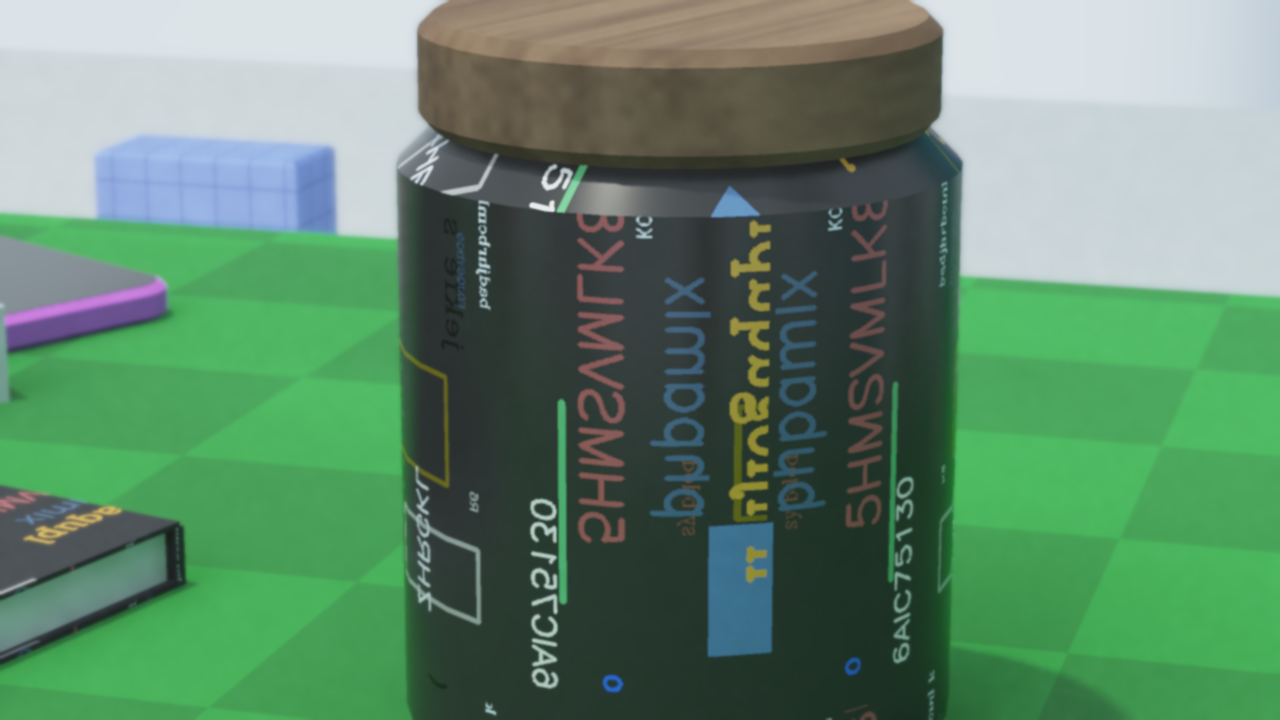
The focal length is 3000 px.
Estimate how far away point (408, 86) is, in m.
5.166
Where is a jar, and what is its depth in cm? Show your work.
Pixel: (678, 361)
Endpoints: (399, 360), (957, 360)
Size in the image = 957 - 399 = 558 px
Actual size ≈ 7.5 cm
Distance from the camera = focal length · actual size / size in the image = 3000 · 7.5 / 558 = 40.3 cm
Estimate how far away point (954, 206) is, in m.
0.395
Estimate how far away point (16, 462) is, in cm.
55.6
